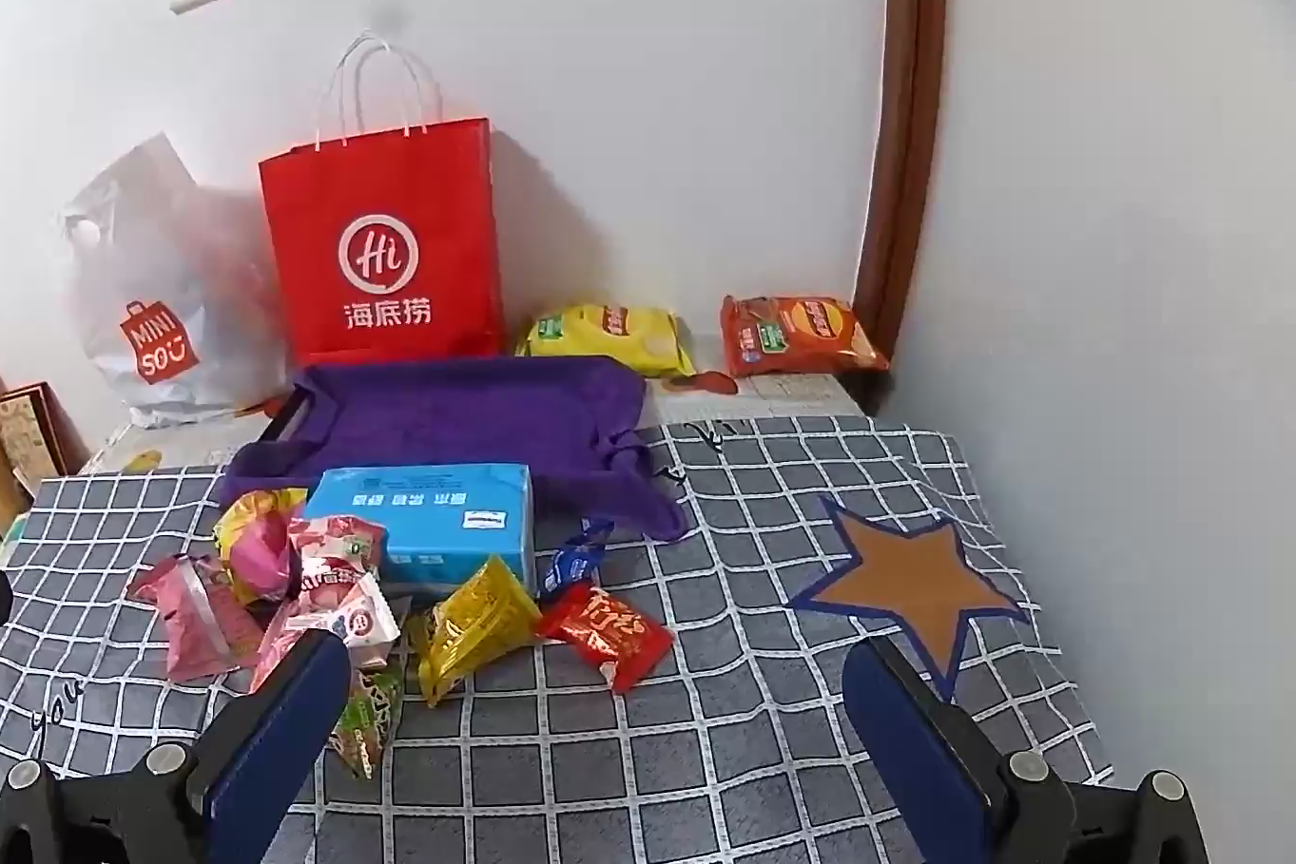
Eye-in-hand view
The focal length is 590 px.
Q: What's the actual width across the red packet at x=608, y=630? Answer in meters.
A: 0.04 m
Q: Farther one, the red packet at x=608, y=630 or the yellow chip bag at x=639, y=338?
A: the yellow chip bag
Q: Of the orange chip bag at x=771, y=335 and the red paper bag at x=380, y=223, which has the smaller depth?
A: the red paper bag
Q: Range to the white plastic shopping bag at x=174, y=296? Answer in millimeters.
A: 468 mm
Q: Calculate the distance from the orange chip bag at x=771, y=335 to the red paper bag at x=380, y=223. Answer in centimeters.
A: 44 cm
